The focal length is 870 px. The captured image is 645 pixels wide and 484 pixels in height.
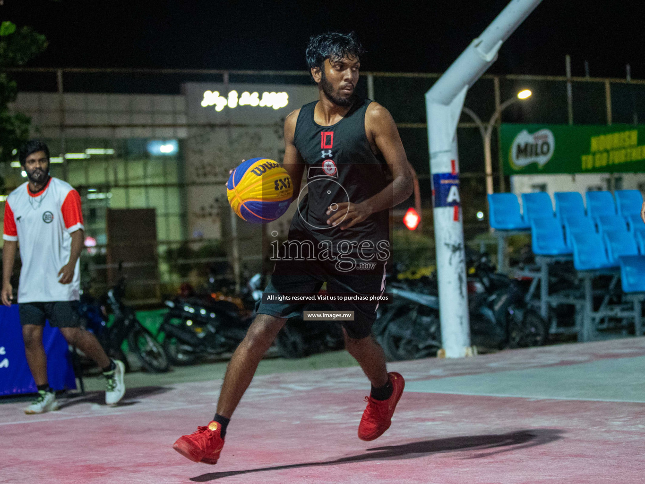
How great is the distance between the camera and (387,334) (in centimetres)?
1048

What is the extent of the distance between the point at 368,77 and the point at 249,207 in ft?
50.8

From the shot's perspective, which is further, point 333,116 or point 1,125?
point 1,125

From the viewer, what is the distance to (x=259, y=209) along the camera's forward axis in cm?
416

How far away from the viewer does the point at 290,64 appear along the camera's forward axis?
23.0 meters

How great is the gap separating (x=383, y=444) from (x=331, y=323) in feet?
24.4

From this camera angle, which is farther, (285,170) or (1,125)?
(1,125)

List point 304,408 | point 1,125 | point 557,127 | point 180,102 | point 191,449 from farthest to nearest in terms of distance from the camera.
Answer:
point 180,102 → point 557,127 → point 1,125 → point 304,408 → point 191,449

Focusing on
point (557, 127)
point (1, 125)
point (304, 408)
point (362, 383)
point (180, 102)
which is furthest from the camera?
point (180, 102)

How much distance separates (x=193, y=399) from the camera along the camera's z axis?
274 inches

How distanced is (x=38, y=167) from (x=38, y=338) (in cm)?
128

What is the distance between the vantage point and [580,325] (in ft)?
39.9

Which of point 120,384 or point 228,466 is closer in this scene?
point 228,466

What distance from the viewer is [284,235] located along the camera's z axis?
733 inches

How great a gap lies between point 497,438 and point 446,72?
200 inches

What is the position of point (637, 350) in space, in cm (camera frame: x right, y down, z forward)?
(304, 104, 836)

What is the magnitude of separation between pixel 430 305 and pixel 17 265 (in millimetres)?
9553

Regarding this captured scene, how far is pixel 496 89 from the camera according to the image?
20789mm

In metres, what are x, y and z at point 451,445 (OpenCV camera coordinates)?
(0.66, 1.03, 4.41)

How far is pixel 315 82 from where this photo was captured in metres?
4.20

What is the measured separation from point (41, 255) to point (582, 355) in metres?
4.99

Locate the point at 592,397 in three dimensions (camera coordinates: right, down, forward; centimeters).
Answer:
(177, 102, 567)

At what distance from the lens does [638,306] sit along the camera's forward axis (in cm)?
1130
